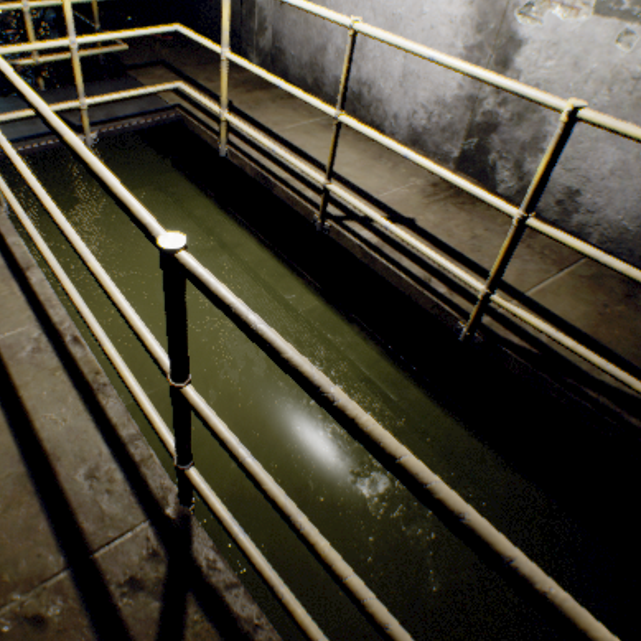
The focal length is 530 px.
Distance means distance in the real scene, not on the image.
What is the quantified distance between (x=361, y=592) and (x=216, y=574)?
0.86 meters

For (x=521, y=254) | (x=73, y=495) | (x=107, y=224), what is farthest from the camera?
(x=107, y=224)

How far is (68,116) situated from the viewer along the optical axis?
4.28 metres

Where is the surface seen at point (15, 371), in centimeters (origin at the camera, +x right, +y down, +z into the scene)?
(-144, 24, 233)

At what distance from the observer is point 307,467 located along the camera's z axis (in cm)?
337

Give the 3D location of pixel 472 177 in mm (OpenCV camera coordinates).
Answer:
(1163, -1142, 4295)

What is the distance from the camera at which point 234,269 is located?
4636 mm

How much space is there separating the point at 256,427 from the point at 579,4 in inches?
128

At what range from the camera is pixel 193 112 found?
4.58 m

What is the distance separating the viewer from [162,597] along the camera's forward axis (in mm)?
1805

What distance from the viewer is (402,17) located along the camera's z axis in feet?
13.6

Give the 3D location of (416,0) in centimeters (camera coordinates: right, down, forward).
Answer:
(71, -243, 400)

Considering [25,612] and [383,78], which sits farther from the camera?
[383,78]

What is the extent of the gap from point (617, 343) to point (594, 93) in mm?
1553

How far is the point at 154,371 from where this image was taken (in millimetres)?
3694

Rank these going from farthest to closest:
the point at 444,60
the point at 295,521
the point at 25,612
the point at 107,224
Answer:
the point at 107,224
the point at 444,60
the point at 25,612
the point at 295,521

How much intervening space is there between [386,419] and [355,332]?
693mm

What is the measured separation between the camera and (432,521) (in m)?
3.27

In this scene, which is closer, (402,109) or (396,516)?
(396,516)

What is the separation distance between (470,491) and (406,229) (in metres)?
1.71

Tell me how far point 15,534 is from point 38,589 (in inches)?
8.9

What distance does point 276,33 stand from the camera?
5.28m

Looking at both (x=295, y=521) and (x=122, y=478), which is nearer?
(x=295, y=521)
